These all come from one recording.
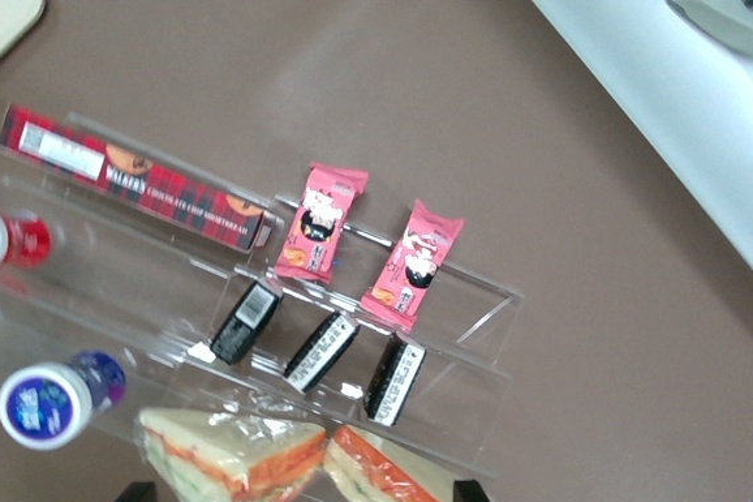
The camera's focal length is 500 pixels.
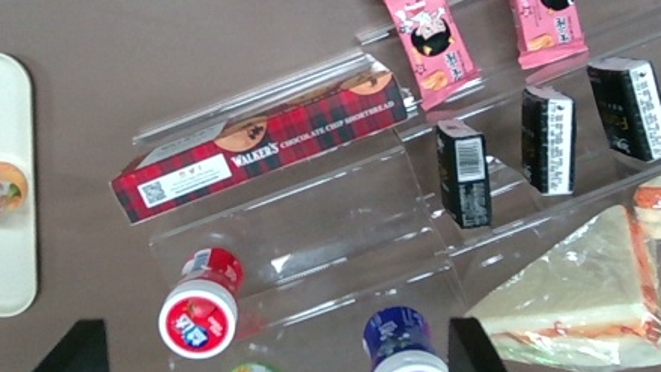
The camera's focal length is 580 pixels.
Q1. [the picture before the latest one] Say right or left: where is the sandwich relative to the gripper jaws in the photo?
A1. left

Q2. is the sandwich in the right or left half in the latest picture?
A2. right

